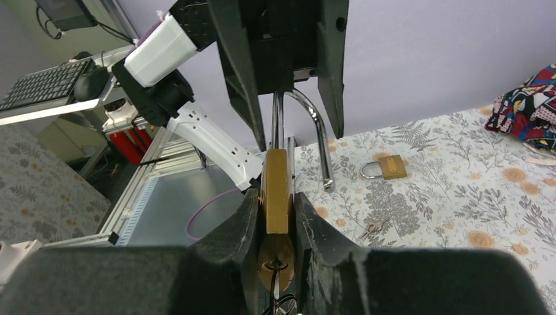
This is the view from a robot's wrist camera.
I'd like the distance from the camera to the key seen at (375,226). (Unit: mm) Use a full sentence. The range from the camera to the key seen at (375,226) is 576 mm.
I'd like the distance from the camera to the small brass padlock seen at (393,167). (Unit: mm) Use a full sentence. The range from the camera to the small brass padlock seen at (393,167) is 662 mm.
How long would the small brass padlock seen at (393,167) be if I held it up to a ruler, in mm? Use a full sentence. At its longest, the small brass padlock seen at (393,167) measures roughly 100 mm.
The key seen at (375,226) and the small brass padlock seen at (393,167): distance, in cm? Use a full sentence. distance from the key seen at (375,226) to the small brass padlock seen at (393,167) is roughly 16.2 cm
